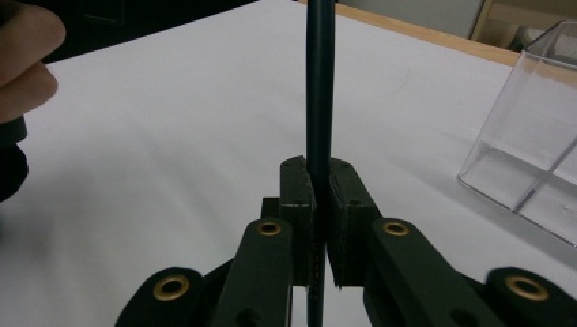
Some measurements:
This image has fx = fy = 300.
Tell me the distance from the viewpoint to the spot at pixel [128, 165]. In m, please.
0.252 metres
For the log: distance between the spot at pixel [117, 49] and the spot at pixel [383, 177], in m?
0.418 metres
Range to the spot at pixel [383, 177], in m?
0.229 metres
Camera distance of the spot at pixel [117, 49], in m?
0.428 metres
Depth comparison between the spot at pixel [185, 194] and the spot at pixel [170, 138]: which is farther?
the spot at pixel [170, 138]
